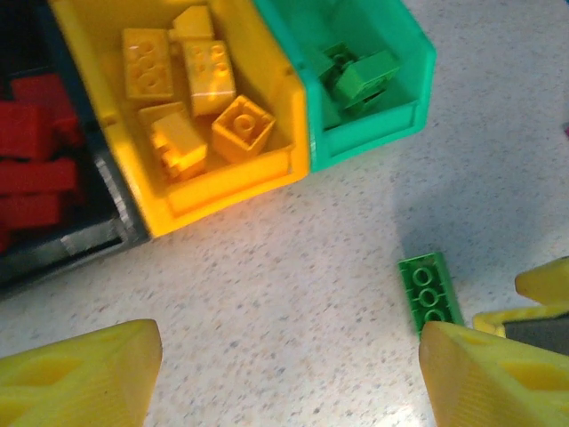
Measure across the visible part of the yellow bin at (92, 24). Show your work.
True span ~ 12.3 cm
Edge pixels: (98, 121), (278, 46)
Span in pixels = sqrt((278 - 98)**2 + (121 - 46)**2) = 195 px
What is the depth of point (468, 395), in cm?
7.0
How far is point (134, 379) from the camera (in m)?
0.080
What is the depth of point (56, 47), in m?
0.195
